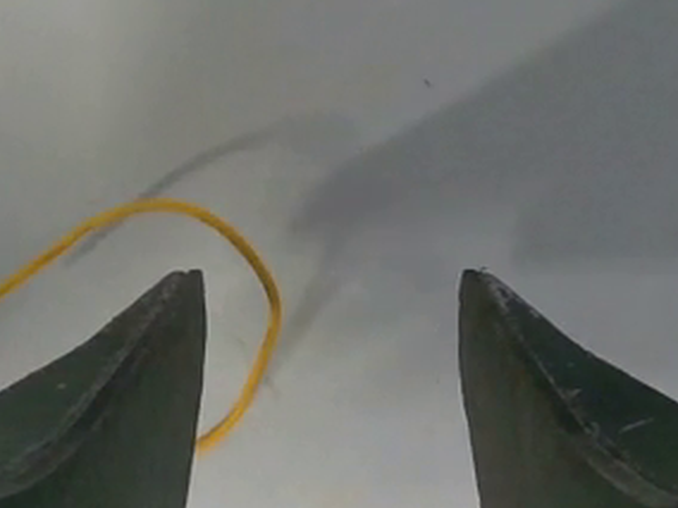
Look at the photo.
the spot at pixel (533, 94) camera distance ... 149 millimetres.
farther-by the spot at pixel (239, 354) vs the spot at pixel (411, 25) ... 28 millimetres.
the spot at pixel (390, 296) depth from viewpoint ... 167 millimetres.
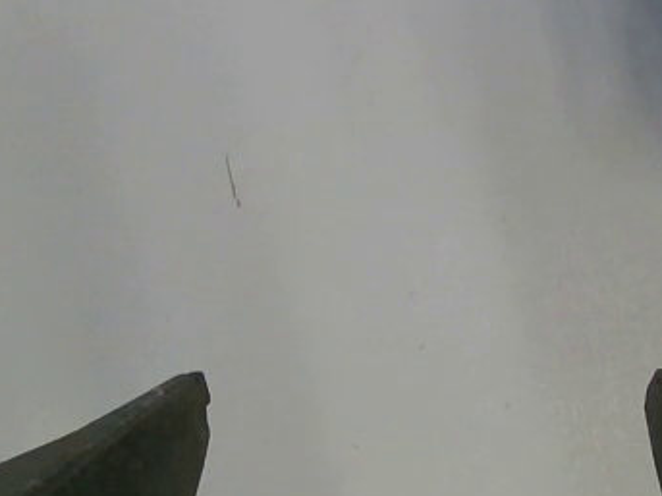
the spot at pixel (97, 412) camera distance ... 366 millimetres.
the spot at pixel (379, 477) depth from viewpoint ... 376 millimetres.
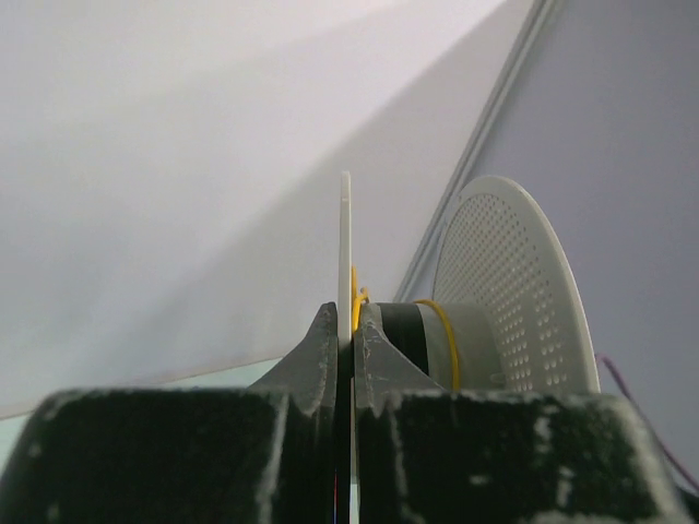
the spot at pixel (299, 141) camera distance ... 679 millimetres.
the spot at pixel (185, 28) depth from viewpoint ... 499 millimetres.
